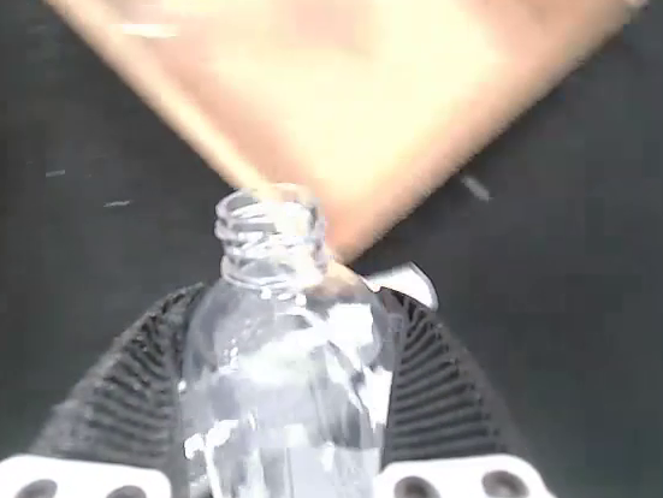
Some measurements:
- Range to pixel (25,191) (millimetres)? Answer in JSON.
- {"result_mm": 221}
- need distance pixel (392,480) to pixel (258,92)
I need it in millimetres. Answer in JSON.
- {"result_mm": 186}
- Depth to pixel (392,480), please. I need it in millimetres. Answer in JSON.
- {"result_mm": 78}
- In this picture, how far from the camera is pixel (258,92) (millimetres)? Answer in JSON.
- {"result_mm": 230}
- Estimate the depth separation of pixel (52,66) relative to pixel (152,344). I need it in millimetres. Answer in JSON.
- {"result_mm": 107}
